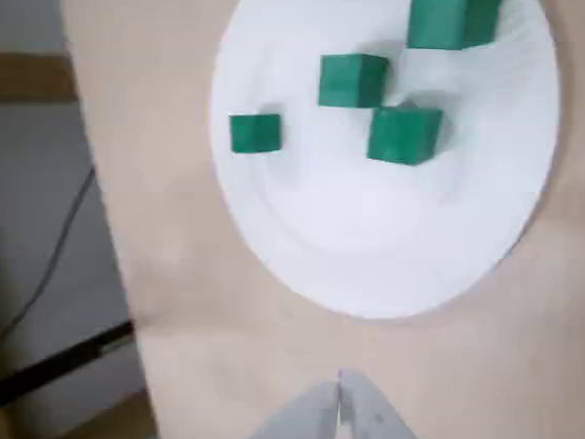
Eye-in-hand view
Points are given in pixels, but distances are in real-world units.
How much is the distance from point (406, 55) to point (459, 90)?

2.6 cm

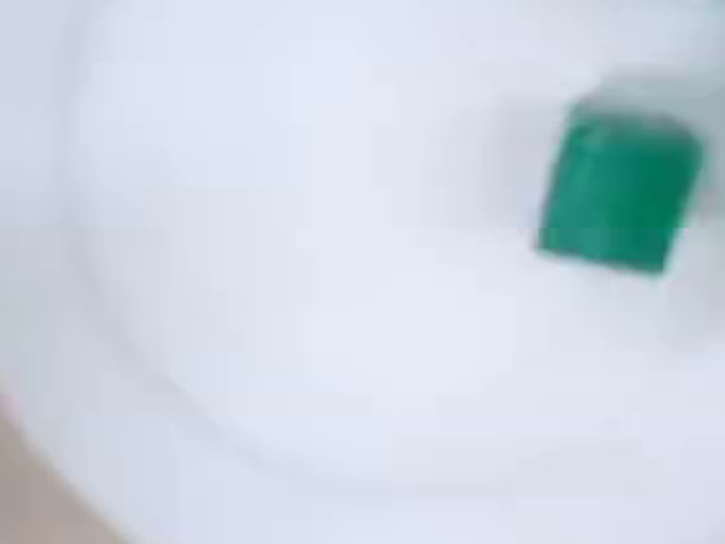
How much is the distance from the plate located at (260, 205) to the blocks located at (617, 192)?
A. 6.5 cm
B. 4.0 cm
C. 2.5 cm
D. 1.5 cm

A.

